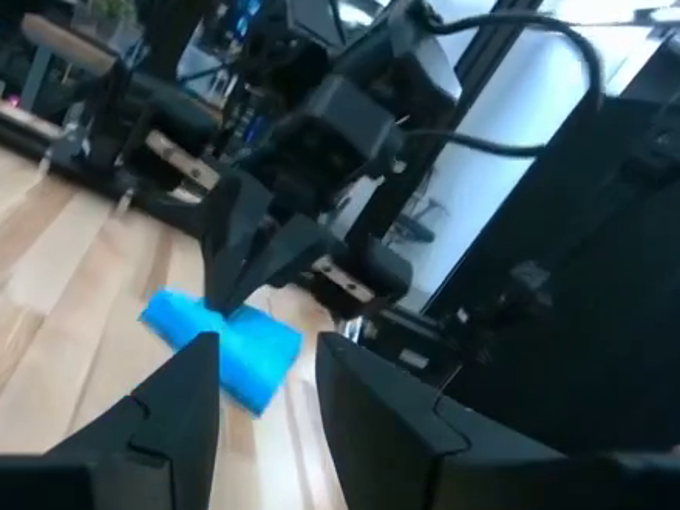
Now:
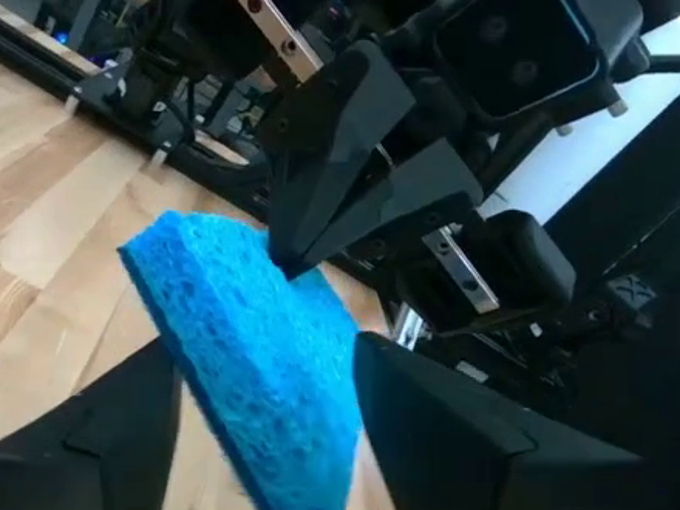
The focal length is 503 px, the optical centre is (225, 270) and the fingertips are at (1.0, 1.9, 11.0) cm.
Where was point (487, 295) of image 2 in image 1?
[365, 291]
